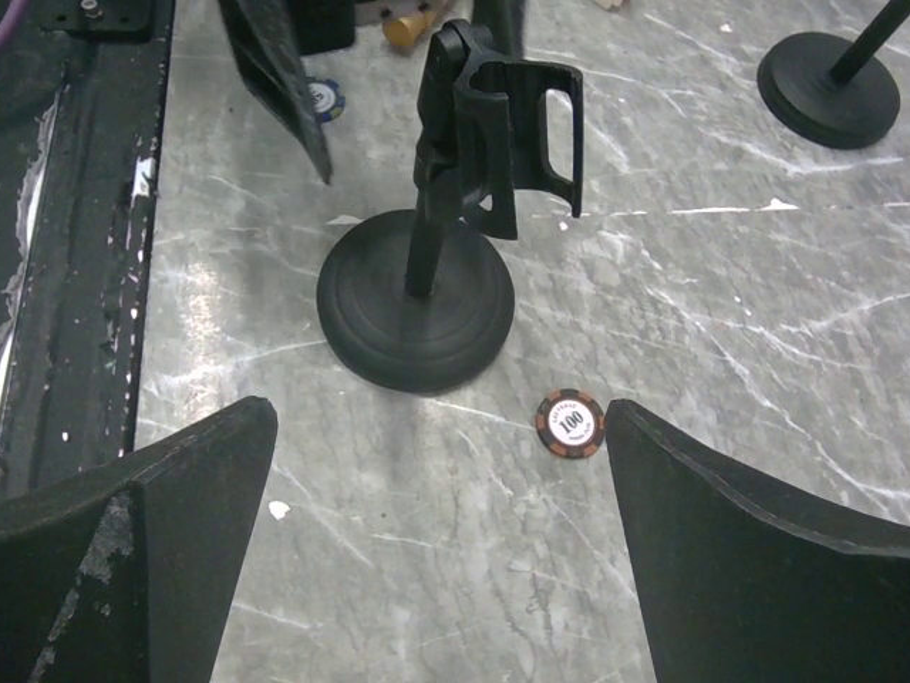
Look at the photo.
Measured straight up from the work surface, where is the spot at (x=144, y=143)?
0.0 cm
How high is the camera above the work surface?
32.8 cm
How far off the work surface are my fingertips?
18.4 cm
